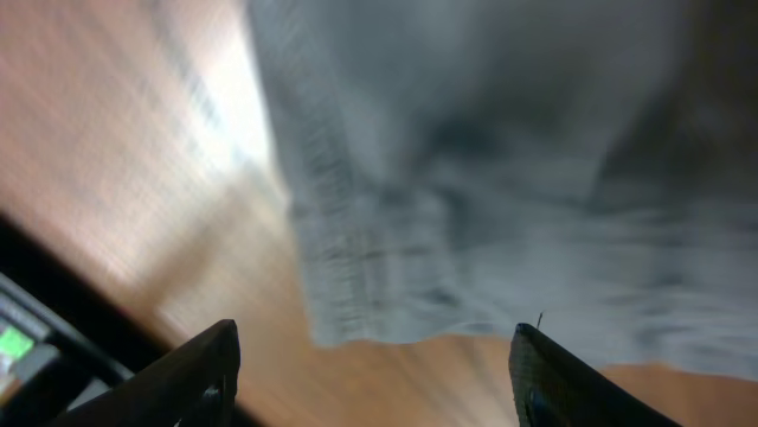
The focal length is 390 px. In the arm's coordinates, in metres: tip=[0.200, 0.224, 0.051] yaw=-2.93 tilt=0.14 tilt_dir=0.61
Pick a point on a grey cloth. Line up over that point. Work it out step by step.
Grey cloth: at (514, 134)
Going straight down, the gripper lands at: (397, 223)
Offset right in the picture ≈ 0.039 m
Offset up in the picture ≈ 0.038 m
Picture right, in the arm's axes = (cos(yaw), sin(yaw)) = (cos(-2.93), sin(-2.93)) = (-0.978, -0.210)
Picture up, in the arm's axes = (-sin(yaw), cos(yaw)) = (0.210, -0.978)
Move = offset right · picture right + offset up · picture up = 0.039 · (-0.978, -0.210) + 0.038 · (0.210, -0.978) = (-0.030, -0.045) m
Target = tip + move = (0.200, 0.224) + (-0.030, -0.045) = (0.170, 0.179) m
Length of the move = √((-0.030)² + (-0.045)²) = 0.054 m
Lined up to begin with (within 0.02 m)? 0.054 ≥ 0.02, so no
